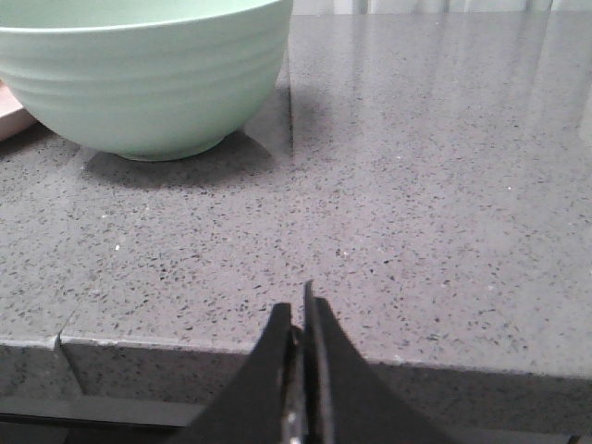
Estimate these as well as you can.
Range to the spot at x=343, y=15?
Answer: 0.696 metres
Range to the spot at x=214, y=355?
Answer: 0.177 metres
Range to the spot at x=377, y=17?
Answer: 0.674 metres
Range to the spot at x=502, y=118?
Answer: 0.348 metres
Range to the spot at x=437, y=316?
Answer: 0.186 metres
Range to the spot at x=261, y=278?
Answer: 0.209 metres
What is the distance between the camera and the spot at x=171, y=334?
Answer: 0.183 metres
